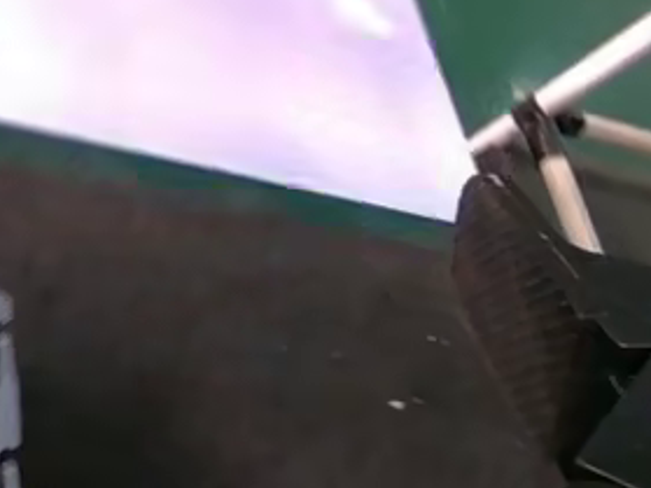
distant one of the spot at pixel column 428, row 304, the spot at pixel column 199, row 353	the spot at pixel column 428, row 304
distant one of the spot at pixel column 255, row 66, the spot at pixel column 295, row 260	the spot at pixel column 255, row 66
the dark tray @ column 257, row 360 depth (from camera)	292 mm
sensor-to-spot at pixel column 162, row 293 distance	285 mm
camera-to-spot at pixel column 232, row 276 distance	304 mm
